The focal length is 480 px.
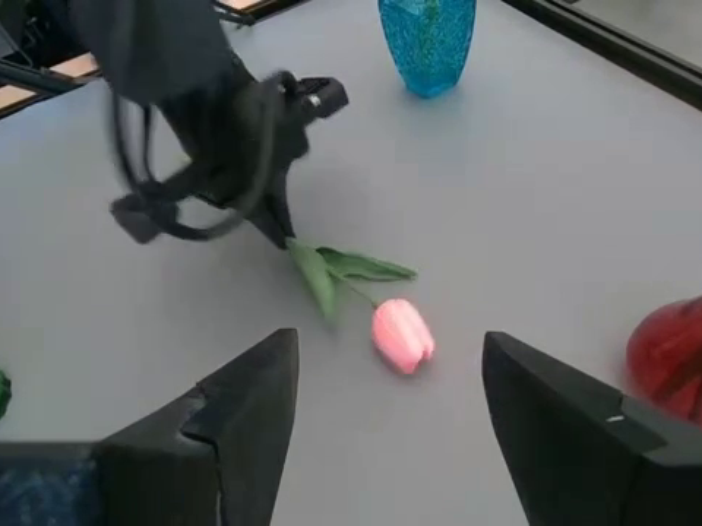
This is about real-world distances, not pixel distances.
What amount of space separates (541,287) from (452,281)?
6.0cm

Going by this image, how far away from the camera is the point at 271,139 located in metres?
0.266

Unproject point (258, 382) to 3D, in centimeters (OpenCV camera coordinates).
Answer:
(-1.5, 1.9, 7.6)

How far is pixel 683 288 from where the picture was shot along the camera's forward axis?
30.3 cm

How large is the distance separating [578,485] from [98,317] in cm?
39.4

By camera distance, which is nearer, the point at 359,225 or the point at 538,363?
the point at 538,363

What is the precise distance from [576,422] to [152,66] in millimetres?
215

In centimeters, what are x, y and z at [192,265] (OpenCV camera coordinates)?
(-13.4, 0.2, 39.8)

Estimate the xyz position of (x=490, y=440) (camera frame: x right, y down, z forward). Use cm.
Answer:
(8.0, 10.2, 27.0)

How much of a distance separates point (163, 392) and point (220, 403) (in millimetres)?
294

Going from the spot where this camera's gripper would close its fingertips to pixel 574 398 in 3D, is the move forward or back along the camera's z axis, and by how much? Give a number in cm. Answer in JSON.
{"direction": "back", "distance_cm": 3.6}

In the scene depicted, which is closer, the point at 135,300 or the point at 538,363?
the point at 538,363

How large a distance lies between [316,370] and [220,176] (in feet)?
0.467

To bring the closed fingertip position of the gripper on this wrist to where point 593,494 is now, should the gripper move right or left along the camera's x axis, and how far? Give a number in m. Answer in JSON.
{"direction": "right", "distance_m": 0.024}

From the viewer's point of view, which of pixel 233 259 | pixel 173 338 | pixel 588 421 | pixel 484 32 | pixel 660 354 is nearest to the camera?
pixel 588 421

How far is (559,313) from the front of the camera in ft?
1.017

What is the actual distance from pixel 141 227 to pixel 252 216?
0.083 m

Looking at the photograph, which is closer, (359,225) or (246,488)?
(246,488)

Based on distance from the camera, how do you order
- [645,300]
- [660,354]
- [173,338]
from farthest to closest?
[173,338] > [645,300] > [660,354]

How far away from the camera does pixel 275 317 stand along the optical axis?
13.77 inches

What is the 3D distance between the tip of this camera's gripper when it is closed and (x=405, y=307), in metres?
0.200

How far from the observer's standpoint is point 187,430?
0.199 ft

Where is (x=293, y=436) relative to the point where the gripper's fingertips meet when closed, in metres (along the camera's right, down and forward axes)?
(-0.046, 0.089, 0.185)

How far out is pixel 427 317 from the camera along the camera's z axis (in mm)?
325

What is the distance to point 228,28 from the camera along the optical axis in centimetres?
64.4

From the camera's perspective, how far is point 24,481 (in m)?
0.035

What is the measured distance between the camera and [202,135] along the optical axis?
29.1 cm
